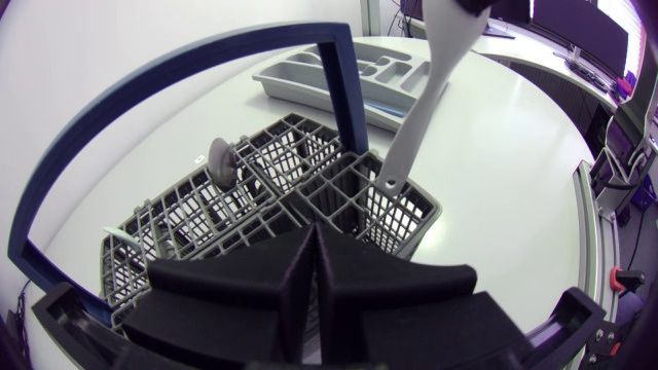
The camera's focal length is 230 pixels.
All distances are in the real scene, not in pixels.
line length the spot at (251, 148) to the spot at (409, 11) = 133.0 centimeters.
lens-to-spot at (251, 148) distance = 18.0 centimeters.
the spot at (212, 118) vs the spot at (231, 243) closest = The spot at (231, 243).
d(the spot at (231, 243), the spot at (212, 118)) = 42.7 centimeters.
